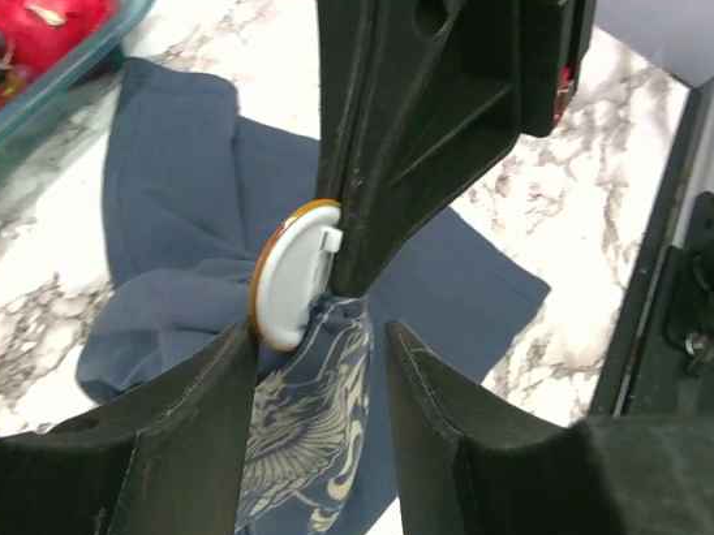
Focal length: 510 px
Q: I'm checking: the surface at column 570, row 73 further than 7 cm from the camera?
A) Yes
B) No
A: A
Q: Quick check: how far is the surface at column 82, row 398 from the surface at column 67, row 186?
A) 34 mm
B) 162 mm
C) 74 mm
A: B
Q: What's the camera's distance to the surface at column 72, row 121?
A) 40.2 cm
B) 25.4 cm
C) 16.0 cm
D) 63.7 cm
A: A
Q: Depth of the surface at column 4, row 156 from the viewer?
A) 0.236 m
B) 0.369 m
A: B
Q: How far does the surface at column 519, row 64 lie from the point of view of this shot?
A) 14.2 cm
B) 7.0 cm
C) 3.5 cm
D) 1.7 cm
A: A
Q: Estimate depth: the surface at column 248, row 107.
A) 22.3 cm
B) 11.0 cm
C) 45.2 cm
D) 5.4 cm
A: C
